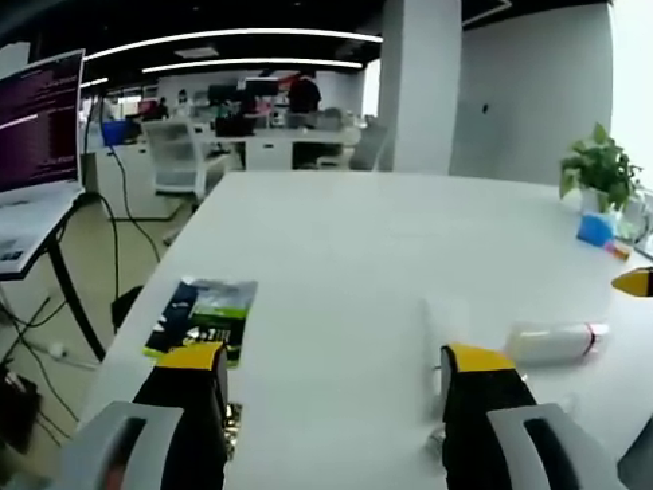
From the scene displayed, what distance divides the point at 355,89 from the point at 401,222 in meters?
5.409

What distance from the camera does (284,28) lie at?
376.2 centimetres

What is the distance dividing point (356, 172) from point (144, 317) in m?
0.942

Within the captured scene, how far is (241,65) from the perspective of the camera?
4604mm

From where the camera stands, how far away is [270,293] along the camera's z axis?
38.3 cm

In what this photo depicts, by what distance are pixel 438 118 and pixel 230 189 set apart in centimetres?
265.7

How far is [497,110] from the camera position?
273.5 centimetres

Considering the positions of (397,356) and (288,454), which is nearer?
(288,454)

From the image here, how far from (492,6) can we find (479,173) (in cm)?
242.9

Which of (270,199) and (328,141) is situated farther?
(328,141)

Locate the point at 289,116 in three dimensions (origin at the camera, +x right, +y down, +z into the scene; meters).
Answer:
(-0.493, -1.657, 3.410)

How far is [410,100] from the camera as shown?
2.563 m

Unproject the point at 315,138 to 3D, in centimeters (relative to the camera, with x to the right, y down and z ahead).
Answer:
(-10.6, -93.1, 239.4)

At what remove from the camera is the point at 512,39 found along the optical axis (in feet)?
7.125

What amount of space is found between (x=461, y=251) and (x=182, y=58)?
6022mm

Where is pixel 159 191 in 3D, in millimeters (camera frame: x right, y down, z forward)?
(-1203, -358, 1769)

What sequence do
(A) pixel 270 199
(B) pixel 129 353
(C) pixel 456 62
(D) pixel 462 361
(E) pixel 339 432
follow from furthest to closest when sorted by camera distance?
1. (C) pixel 456 62
2. (A) pixel 270 199
3. (B) pixel 129 353
4. (E) pixel 339 432
5. (D) pixel 462 361

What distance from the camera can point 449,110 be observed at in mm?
2651

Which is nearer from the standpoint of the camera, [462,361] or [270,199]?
[462,361]

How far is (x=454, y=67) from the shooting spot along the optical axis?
2.442 meters

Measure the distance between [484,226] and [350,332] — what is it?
509mm

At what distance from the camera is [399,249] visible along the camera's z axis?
0.520 metres

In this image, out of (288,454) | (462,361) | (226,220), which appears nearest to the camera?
(462,361)
